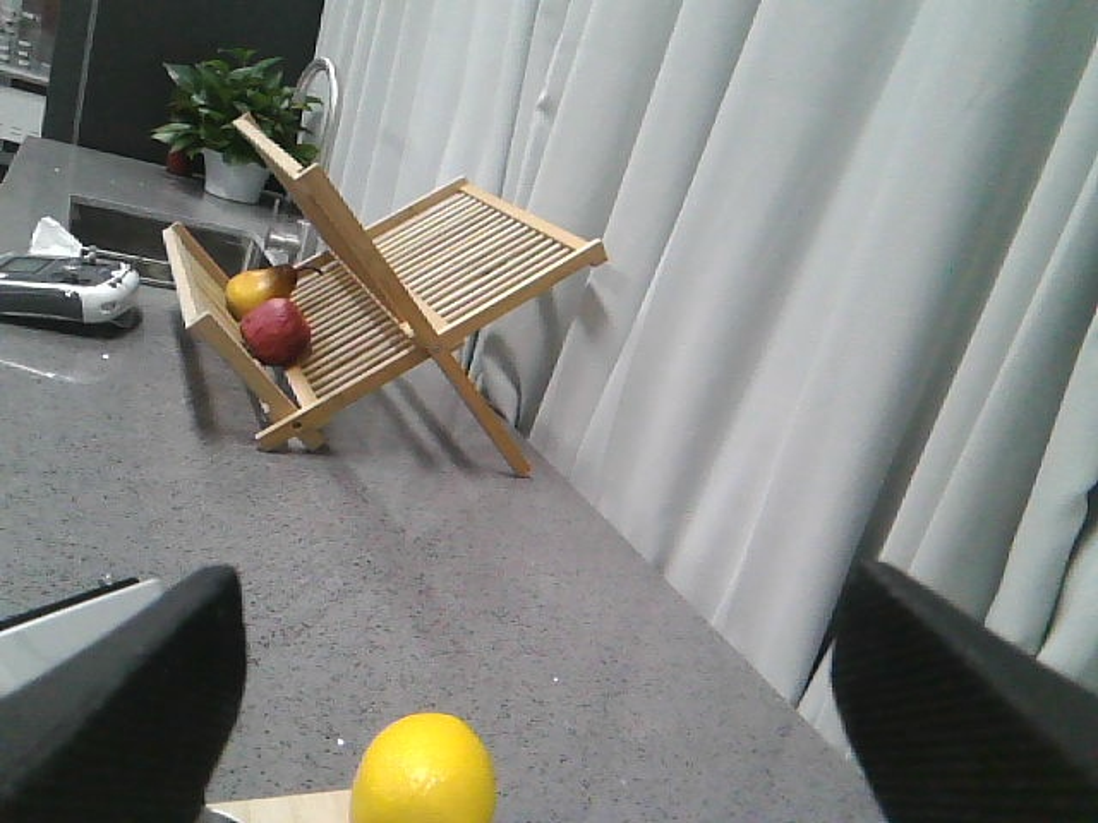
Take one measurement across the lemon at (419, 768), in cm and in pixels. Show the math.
Actual size ~ 5.9 cm
Edges: (359, 768), (491, 768)
Size in the image = 491 - 359 = 132 px
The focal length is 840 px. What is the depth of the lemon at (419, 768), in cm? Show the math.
Depth = focal length * actual size / size in the image = 840 * 5.9 / 132 = 37.5 cm
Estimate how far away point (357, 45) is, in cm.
197.0
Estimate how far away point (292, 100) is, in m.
2.096
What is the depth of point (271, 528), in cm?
68.0
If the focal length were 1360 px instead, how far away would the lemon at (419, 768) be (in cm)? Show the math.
Depth = focal length * actual size / size in the image = 1360 * 5.9 / 132 = 60.8 cm
